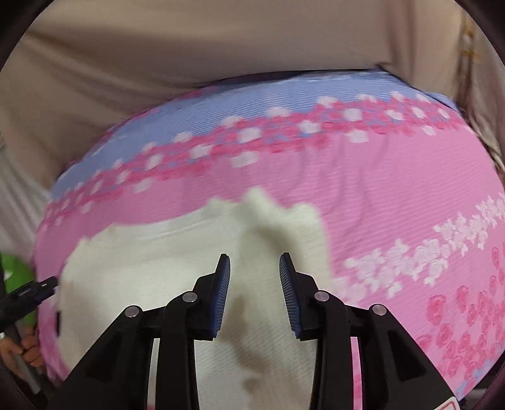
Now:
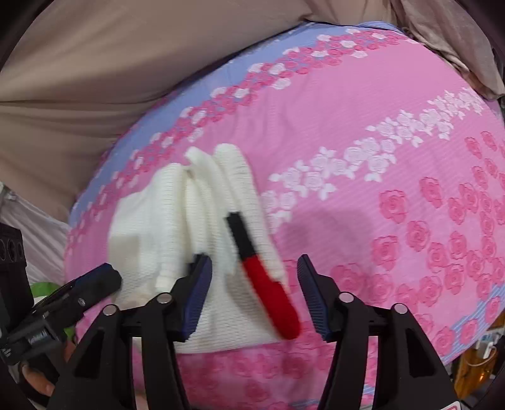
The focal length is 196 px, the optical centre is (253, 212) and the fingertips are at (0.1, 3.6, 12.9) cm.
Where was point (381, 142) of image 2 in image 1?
[442, 245]
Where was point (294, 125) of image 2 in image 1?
[373, 199]
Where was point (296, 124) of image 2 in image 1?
[376, 199]
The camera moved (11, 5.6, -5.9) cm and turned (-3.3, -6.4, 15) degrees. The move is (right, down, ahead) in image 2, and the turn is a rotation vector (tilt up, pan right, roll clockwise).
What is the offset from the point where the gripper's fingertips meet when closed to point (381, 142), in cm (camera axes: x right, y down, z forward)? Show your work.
Same point in image 1: (442, 245)
Lens distortion: too large to triangulate
Estimated depth ≈ 19.6 cm
Right of the camera ≈ 16.0 cm
Down from the camera ≈ -8.8 cm
From the fingertips = (right, down, depth) - fingertips = (16.0, -8.8, 19.6) - (0.1, 3.6, 12.9) = (15.9, -12.4, 6.7) cm
Between the fingers? no
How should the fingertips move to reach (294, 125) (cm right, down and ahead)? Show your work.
Same point in image 1: (373, 199)
Lens distortion: too large to triangulate
Estimated depth ≈ 25.9 cm
Right of the camera ≈ 5.8 cm
Down from the camera ≈ -12.5 cm
From the fingertips = (right, down, depth) - fingertips = (5.8, -12.5, 25.9) - (0.1, 3.6, 12.9) = (5.7, -16.1, 13.0) cm
Between the fingers? no
